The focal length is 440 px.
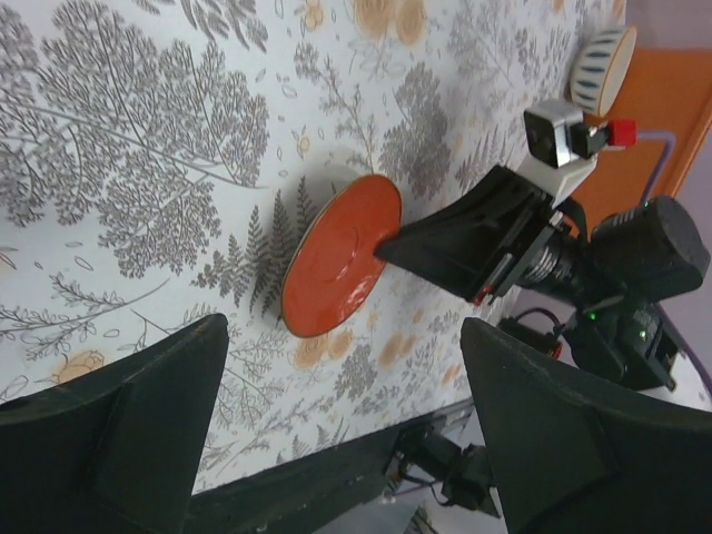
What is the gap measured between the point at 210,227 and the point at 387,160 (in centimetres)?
15.3

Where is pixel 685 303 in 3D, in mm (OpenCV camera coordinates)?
(603, 57, 767)

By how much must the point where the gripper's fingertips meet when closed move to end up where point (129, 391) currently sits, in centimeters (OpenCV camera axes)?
(-4.0, 0.5, -6.6)

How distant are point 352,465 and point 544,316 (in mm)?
510

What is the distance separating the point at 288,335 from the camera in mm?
310

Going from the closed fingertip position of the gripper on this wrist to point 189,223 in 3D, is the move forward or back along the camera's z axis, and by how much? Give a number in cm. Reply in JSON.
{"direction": "forward", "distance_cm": 6.1}

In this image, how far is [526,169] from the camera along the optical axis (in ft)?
1.125

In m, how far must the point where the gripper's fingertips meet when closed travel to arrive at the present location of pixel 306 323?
0.146

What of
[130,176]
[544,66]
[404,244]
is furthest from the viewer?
[544,66]

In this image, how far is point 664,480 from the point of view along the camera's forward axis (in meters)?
0.055

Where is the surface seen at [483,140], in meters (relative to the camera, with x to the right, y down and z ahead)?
(0.138, -0.133, 0.442)

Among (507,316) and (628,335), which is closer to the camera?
(628,335)

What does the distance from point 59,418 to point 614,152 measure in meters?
0.717

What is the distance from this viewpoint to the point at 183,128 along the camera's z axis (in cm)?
18.9

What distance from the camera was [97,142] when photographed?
0.164 metres

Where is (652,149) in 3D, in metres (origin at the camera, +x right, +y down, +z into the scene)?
(0.413, -0.164, 0.583)

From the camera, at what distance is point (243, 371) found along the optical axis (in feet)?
0.937

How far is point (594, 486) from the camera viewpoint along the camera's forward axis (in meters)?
0.069

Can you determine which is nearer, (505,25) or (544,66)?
(505,25)

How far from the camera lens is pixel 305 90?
0.235 m

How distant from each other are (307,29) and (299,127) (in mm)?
49

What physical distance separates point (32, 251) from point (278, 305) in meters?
0.149

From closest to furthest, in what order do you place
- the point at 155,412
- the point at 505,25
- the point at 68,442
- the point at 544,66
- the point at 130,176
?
the point at 68,442 → the point at 155,412 → the point at 130,176 → the point at 505,25 → the point at 544,66

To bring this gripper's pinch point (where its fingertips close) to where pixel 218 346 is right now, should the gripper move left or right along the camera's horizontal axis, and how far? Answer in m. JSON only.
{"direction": "left", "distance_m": 0.040}

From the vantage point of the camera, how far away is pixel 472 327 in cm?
13.7

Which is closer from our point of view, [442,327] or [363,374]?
[363,374]

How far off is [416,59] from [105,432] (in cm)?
30.0
